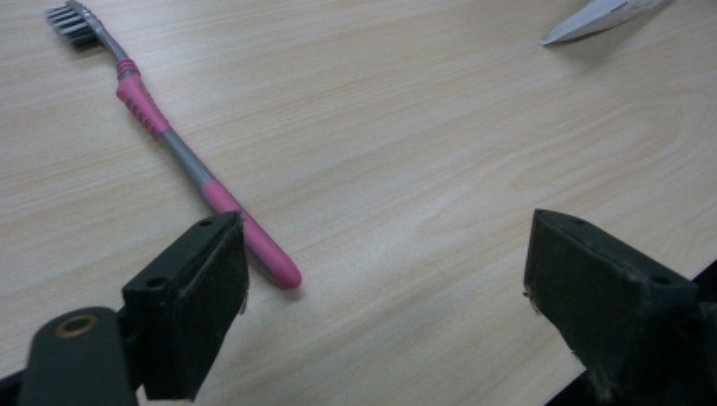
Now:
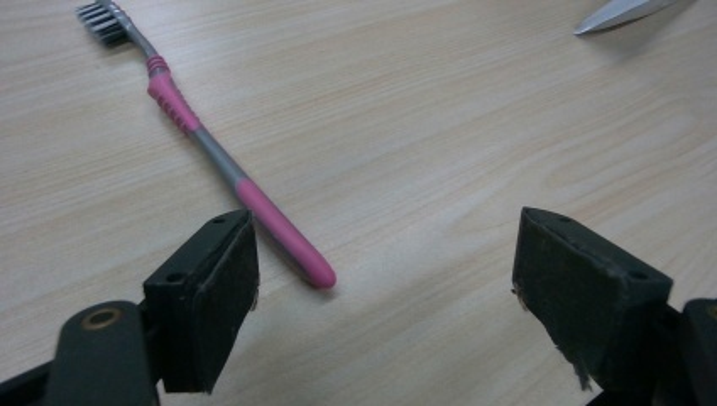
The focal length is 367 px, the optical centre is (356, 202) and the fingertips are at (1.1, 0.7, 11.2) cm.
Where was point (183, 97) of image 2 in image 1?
[153, 100]
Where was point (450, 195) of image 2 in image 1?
[419, 197]
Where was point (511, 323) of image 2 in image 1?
[478, 322]
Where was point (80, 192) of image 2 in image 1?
[41, 193]
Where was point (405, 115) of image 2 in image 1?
[375, 120]
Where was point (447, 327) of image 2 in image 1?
[413, 326]
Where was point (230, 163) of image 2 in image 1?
[198, 165]
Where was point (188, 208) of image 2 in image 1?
[154, 210]
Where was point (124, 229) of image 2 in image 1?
[86, 231]
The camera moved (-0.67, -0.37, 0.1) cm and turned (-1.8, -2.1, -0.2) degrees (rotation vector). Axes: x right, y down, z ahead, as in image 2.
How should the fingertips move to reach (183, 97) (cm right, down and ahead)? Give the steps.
Same point in image 1: (153, 100)
Lens distortion: small
Corrected for the turn = (153, 100) rotated by (1.8, 2.1, 0.2) degrees = (169, 89)
Shift in x = 169 − 183 = -14 px
Pixels from centre = 169 − 356 = -187 px
Depth = (focal length × move right − pixels from centre × move ahead) / shift = (367 × (-0.67) − (-187) × 0.1) / (-14) = (-245.89 − (-18.7)) / (-14) = -227.19 / (-14) = 16.2 cm
Right of the camera = (x − centre x) × depth / focal length = (183 − 356) × 16.2 / 367 = -7.6 cm
Down from the camera = (y − centre y) × depth / focal length = (97 − 202) × 16.2 / 367 = -4.6 cm
Offset = (right, down, depth) − fingertips = (-7.6, -4.6, 16.2) − (1.1, 0.7, 11.2) = (-8.7, -5.3, 5.0) cm
Between the fingers? no
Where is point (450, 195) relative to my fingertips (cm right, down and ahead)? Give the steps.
Same point in image 1: (419, 197)
Lens distortion: small
Corrected for the turn = (419, 197) rotated by (1.8, 2.1, 0.2) degrees = (433, 186)
Shift in x = 433 − 450 = -17 px
Pixels from centre = 433 − 356 = 77 px
Depth = (focal length × move right − pixels from centre × move ahead) / shift = (367 × (-0.67) − 77 × 0.1) / (-17) = (-245.89 − 7.7) / (-17) = -253.59 / (-17) = 14.9 cm
Right of the camera = (x − centre x) × depth / focal length = (450 − 356) × 14.9 / 367 = 3.8 cm
Down from the camera = (y − centre y) × depth / focal length = (195 − 202) × 14.9 / 367 = -0.3 cm
Offset = (right, down, depth) − fingertips = (3.8, -0.3, 14.9) − (1.1, 0.7, 11.2) = (2.7, -1.0, 3.7) cm
Between the fingers? no
